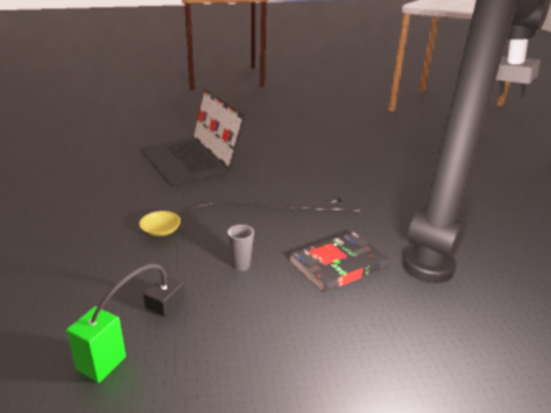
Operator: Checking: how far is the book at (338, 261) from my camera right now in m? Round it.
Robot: approx. 1.3 meters
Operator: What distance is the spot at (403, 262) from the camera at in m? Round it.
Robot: approx. 1.3 meters
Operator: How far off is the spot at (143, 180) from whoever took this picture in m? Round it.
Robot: approx. 1.7 meters
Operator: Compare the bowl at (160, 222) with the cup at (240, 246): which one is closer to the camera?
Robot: the cup
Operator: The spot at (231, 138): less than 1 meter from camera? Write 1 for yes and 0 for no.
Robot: 0
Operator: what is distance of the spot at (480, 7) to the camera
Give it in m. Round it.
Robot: approx. 1.0 meters
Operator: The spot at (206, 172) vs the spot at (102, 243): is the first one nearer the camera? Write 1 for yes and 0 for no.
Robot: 0
